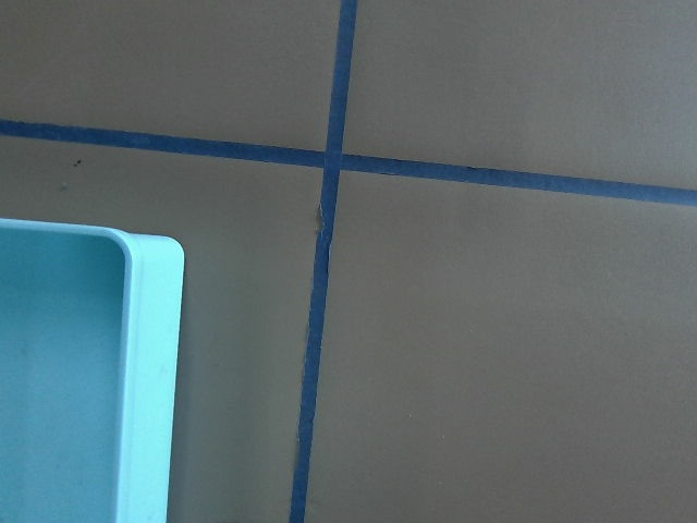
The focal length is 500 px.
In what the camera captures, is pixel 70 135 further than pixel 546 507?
No

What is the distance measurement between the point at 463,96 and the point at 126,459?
10.91 inches

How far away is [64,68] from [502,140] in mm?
279

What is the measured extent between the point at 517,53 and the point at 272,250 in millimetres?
199

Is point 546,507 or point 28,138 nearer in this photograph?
point 28,138

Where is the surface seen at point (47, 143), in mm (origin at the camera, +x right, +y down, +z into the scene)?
(-191, -74, 317)

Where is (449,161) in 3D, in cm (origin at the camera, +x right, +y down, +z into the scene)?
(6.4, -6.3, 32.2)

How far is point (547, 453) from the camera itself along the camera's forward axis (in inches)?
13.31

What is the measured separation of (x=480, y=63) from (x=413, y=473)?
0.271 metres

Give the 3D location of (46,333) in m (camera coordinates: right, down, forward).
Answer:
(-0.194, 0.047, 0.322)

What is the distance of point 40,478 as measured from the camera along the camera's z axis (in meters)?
0.328

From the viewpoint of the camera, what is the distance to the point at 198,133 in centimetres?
31.8

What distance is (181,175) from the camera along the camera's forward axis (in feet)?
1.050

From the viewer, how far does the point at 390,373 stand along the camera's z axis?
0.332 m

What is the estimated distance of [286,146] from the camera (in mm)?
320

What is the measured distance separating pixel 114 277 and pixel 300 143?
0.145 metres

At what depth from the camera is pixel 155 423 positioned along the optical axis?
283 mm

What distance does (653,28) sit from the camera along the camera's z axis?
0.318 meters

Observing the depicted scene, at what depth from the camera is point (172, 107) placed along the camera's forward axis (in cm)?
31.7

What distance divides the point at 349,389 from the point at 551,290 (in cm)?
14.8
